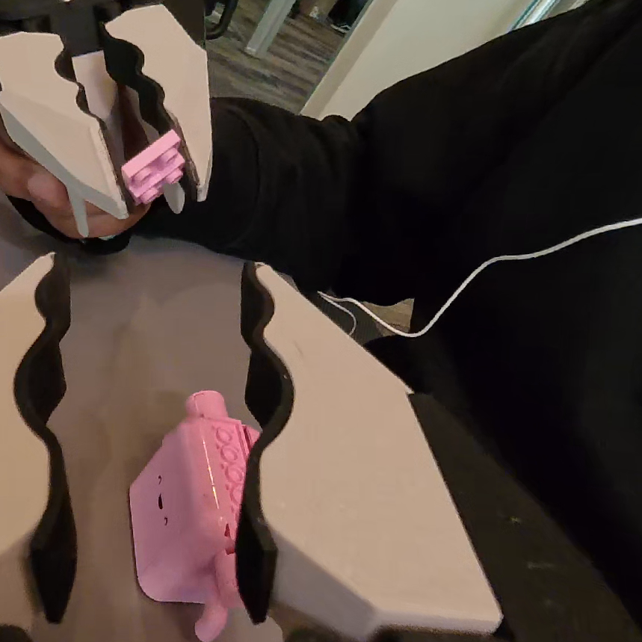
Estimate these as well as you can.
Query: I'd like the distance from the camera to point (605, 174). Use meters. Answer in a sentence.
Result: Point (605, 174) has a depth from the camera of 0.332 m.
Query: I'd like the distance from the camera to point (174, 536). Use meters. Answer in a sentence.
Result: Point (174, 536) has a depth from the camera of 0.187 m.
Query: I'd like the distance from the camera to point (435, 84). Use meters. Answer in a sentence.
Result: Point (435, 84) has a depth from the camera of 0.417 m.
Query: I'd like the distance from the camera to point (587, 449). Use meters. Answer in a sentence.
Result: Point (587, 449) has a depth from the camera of 0.297 m.
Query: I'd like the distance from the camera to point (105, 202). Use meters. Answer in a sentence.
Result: Point (105, 202) has a depth from the camera of 0.151 m.
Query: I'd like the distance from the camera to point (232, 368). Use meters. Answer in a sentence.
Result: Point (232, 368) has a depth from the camera of 0.319 m.
